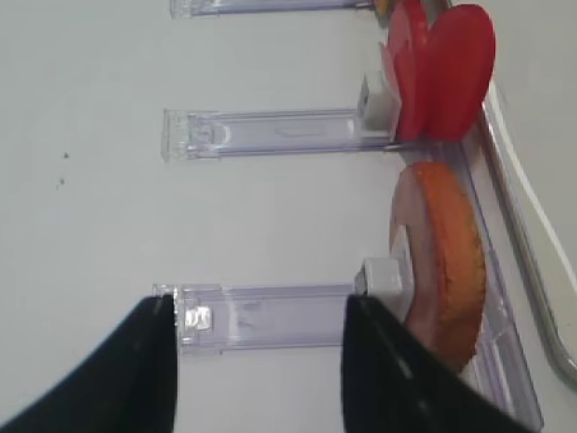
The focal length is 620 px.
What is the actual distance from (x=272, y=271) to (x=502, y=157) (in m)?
0.155

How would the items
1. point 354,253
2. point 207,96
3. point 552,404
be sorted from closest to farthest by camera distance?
point 552,404 < point 354,253 < point 207,96

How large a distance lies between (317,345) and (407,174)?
0.105m

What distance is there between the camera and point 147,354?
0.093 meters

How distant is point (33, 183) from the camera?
0.387 m

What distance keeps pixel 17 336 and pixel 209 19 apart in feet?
0.865

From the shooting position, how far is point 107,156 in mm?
397

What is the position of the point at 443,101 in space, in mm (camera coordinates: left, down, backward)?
(-86, -64, -349)

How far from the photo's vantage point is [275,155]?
39.6 cm

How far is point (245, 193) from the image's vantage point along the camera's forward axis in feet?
1.251

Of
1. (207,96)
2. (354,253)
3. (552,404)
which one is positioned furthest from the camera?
(207,96)

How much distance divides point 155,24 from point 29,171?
0.151 metres

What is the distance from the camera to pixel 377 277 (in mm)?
282

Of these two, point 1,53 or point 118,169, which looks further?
point 1,53

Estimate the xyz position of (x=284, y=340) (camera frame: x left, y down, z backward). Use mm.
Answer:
(3, 64, -331)

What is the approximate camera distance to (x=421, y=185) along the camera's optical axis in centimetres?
26.2

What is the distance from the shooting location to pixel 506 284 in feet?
1.113

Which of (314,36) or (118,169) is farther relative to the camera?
(314,36)

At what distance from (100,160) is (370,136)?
0.173 m

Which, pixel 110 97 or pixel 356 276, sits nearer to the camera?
pixel 356 276

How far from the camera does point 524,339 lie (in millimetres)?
325

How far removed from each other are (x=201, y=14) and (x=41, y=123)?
0.146m

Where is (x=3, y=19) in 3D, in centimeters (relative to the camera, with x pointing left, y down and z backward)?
(22.0, -15.2, -46.6)
